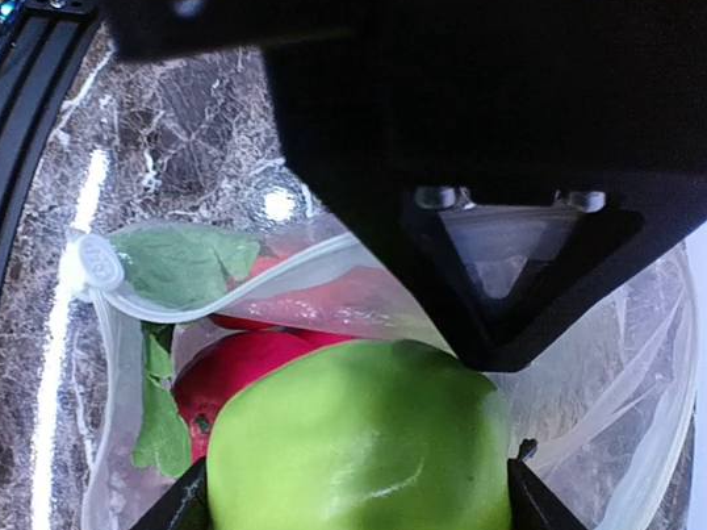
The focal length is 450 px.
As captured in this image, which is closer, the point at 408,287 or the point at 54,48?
the point at 408,287

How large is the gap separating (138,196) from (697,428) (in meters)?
0.667

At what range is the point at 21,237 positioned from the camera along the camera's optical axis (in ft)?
0.790

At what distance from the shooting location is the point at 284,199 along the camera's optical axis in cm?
31.3

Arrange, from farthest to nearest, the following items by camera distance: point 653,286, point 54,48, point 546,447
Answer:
point 653,286 > point 546,447 > point 54,48

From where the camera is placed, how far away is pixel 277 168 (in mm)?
317

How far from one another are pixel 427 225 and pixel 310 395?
0.039 meters

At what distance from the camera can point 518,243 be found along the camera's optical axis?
8.6 cm

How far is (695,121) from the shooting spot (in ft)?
0.110

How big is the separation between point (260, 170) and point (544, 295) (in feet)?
0.855

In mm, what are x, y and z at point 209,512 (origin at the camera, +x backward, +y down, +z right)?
(-76, 48, -28)

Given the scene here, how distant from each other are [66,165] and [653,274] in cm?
58.8

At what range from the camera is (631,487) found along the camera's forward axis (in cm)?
36.5

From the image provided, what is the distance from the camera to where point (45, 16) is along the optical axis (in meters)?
0.274

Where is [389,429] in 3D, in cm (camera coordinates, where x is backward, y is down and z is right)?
(-7.8, 3.0, 0.6)

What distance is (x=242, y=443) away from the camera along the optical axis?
8.2cm

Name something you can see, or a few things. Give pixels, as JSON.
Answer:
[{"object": "zipper", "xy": [254, 275]}]

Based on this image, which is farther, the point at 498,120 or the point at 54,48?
the point at 54,48
